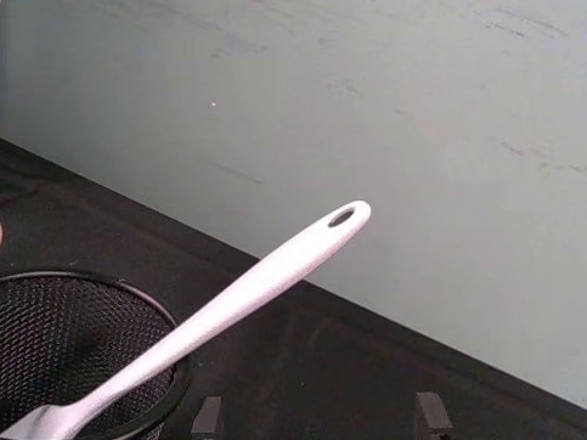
the spoon @ (250,288) depth estimate: 0.161m.
point (480,393) depth estimate: 0.377m.
point (60,185) depth estimate: 0.447m.
point (333,240) depth estimate: 0.163m.
